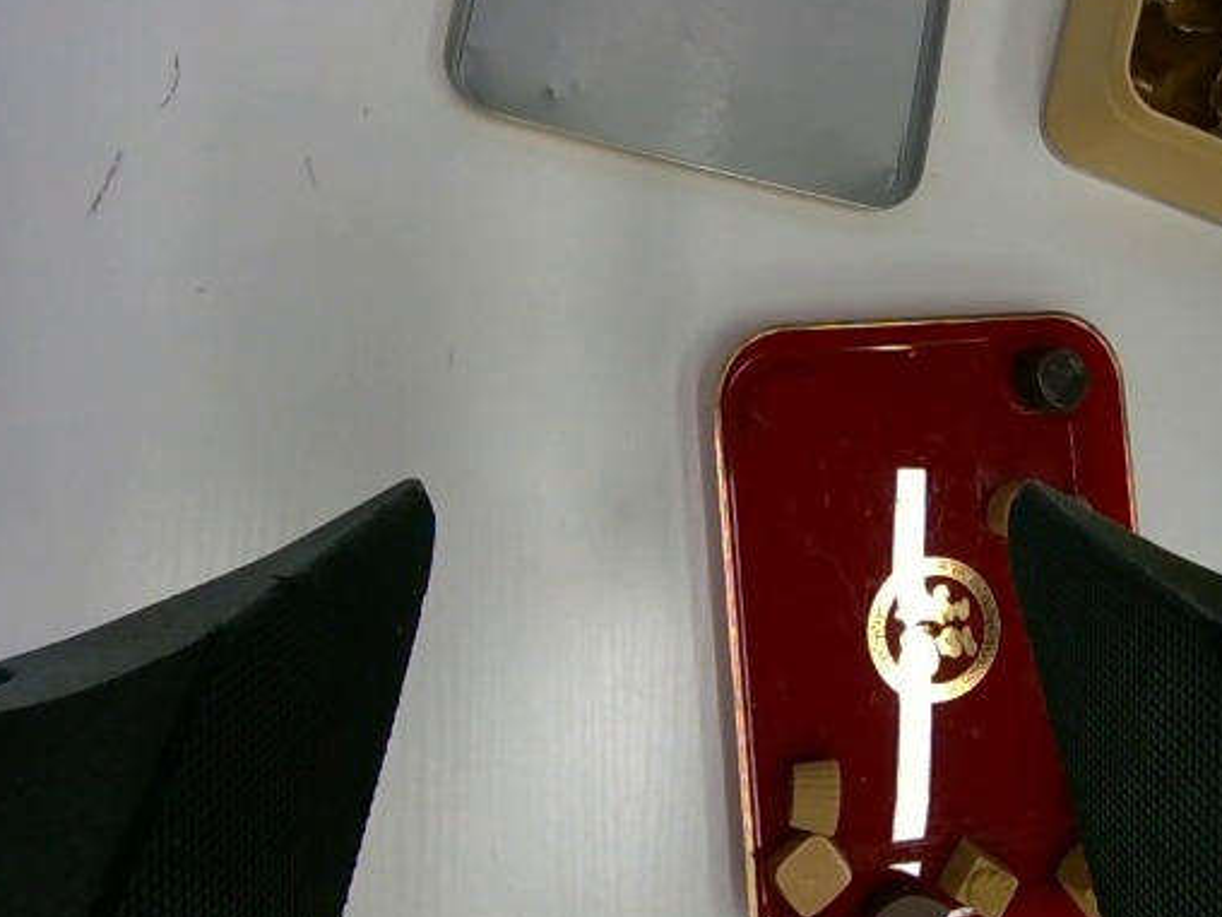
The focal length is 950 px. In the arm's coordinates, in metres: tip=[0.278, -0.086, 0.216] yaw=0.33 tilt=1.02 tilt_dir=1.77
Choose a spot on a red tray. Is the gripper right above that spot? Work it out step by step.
Red tray: at (847, 422)
Where the gripper would land: (603, 516)
Error right in the picture ≈ 0.093 m
Error up in the picture ≈ 0.037 m
Picture right, in the arm's axes = (cos(yaw), sin(yaw)) = (cos(0.33), sin(0.33)) = (0.946, 0.324)
Picture up, in the arm's axes = (-sin(yaw), cos(yaw)) = (-0.324, 0.946)
Move = error right · picture right + error up · picture up = 0.093 · (0.946, 0.324) + 0.037 · (-0.324, 0.946) = (0.076, 0.065) m
New position = tip + move = (0.278, -0.086) + (0.076, 0.065) = (0.354, -0.021) m
Distance to move = √(0.076² + 0.065²) = 0.100 m
Lined up (within 0.02 m)? 0.100 ≥ 0.02, so no
